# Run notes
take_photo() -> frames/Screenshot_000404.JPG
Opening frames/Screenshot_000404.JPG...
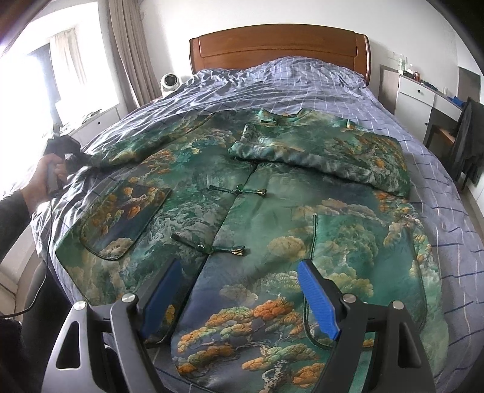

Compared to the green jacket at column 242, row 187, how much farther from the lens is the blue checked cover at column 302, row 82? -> roughly 0.802 m
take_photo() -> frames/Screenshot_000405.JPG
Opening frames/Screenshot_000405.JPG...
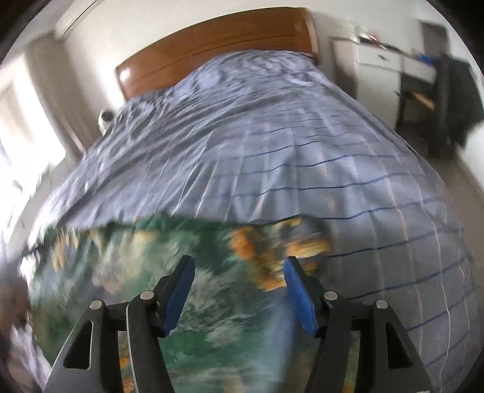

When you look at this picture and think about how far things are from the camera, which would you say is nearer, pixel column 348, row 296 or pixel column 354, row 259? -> pixel column 348, row 296
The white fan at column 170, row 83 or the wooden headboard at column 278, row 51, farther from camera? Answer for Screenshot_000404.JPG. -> the white fan
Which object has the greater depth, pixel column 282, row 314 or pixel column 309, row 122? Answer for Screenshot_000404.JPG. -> pixel column 309, row 122
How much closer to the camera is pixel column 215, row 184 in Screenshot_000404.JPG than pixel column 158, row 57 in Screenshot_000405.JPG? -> 0.804 m
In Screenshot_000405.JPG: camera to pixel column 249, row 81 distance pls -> roughly 0.832 m
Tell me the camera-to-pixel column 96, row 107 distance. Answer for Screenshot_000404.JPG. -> roughly 1.576 m
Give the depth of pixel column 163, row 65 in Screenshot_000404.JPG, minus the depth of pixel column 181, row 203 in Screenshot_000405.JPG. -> 1.521 m
